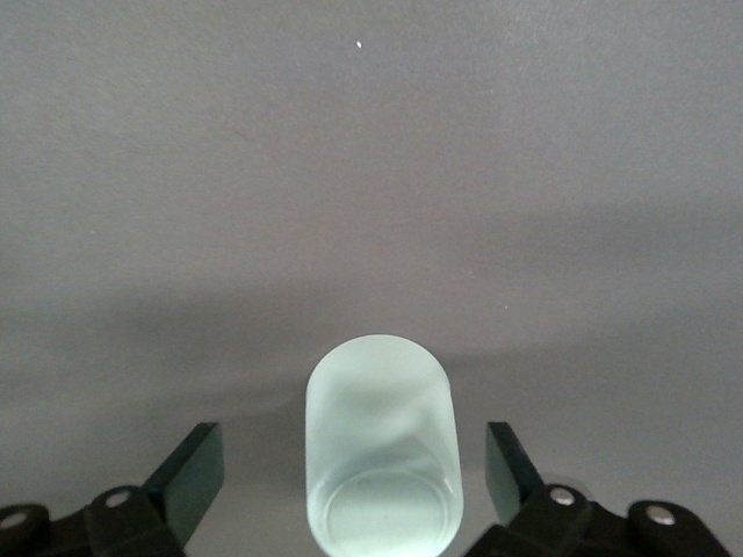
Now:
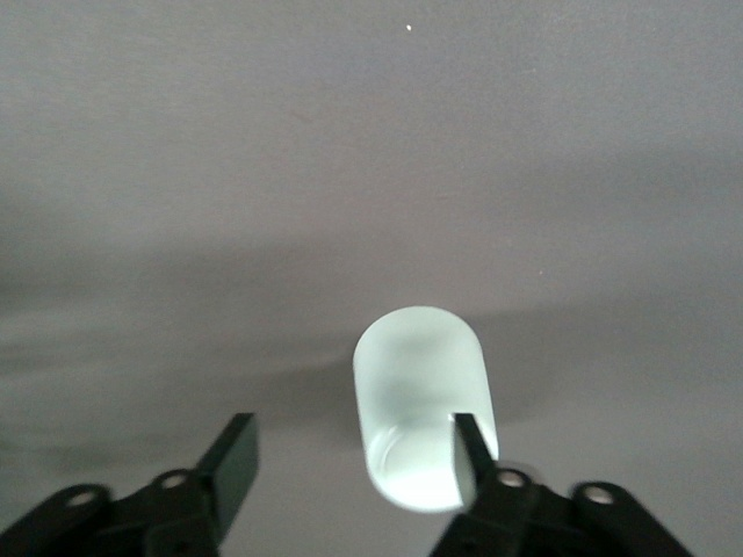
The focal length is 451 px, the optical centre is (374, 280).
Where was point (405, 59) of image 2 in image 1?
[355, 77]
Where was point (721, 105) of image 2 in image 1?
[685, 131]
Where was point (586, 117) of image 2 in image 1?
[548, 141]
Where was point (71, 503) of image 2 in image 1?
on the gripper
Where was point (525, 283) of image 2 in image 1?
[490, 319]
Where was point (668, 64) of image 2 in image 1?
[629, 89]
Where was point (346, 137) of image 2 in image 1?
[293, 158]
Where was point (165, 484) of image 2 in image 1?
on the gripper
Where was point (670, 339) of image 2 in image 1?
[649, 380]
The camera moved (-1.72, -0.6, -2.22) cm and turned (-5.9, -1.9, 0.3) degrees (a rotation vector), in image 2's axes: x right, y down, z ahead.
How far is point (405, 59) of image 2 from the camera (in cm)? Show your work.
In image 1: (355, 77)
Lens distortion: small
With the camera's turn undone = (355, 77) rotated by (5.9, 1.9, -0.3) degrees = (368, 19)
Disparity in y = 19 - 59 = -40 px
Pixels from centre = 19 - 280 = -261 px
Depth = (focal length · move down - pixels from centre · move ahead) / disparity = (451 · (-0.6) - (-261) · (-2.22)) / (-40) = (-270.6 - 579.42) / (-40) = -850.02 / (-40) = 21.3 cm
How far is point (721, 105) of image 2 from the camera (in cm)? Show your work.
In image 1: (685, 131)
Lens distortion: small
With the camera's turn undone = (685, 131) rotated by (5.9, 1.9, -0.3) degrees = (720, 71)
Disparity in y = 71 - 105 = -34 px
Pixels from centre = 71 - 280 = -209 px
Depth = (focal length · move down - pixels from centre · move ahead) / disparity = (451 · (-0.6) - (-209) · (-2.22)) / (-34) = (-270.6 - 463.98) / (-34) = -734.58 / (-34) = 21.6 cm
